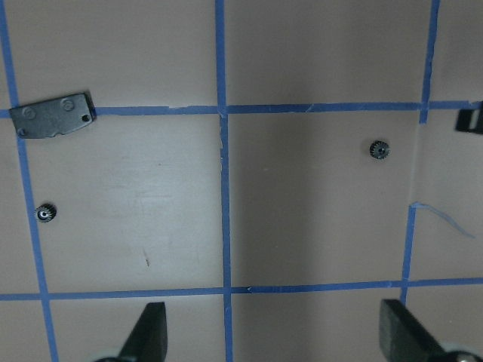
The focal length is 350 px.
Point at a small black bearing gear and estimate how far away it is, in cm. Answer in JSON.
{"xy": [379, 150], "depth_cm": 42.2}
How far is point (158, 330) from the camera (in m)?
0.133
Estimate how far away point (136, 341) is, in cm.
11.5
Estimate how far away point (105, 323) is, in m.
0.474
